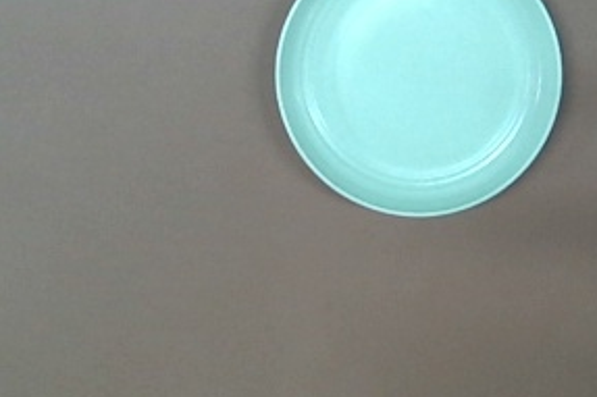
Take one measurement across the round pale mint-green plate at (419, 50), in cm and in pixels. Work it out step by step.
Actual size ~ 19.8 cm
Edge pixels: (277, 74), (560, 74)
Size in pixels = 560 - 277 = 283 px
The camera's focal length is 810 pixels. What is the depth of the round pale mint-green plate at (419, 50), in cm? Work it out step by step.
Distance from the camera = focal length * actual size / size in pixels = 810 * 19.8 / 283 = 56.7 cm
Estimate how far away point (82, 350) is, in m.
0.639
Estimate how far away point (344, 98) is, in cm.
58.9
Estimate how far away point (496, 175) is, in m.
0.584
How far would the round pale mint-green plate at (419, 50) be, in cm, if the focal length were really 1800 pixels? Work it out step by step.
Distance from the camera = focal length * actual size / size in pixels = 1800 * 19.8 / 283 = 125.9 cm
